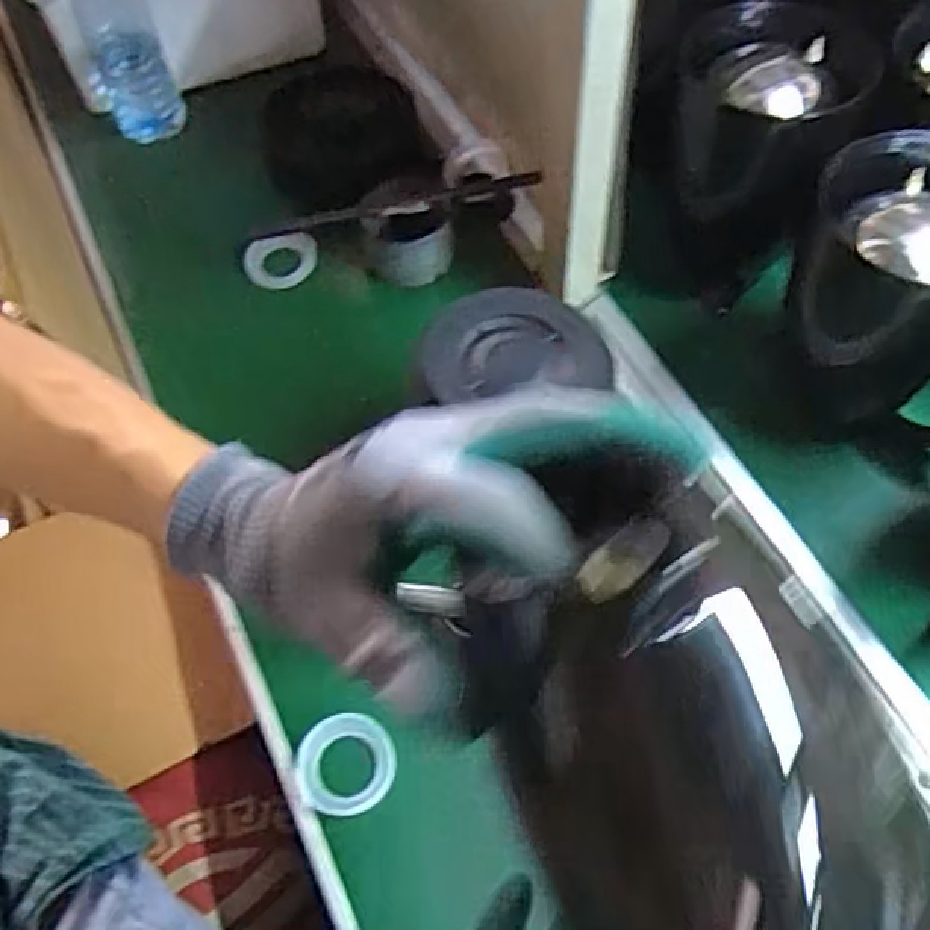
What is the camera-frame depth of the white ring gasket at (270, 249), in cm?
76.5
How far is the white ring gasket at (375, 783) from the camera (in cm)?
54.7
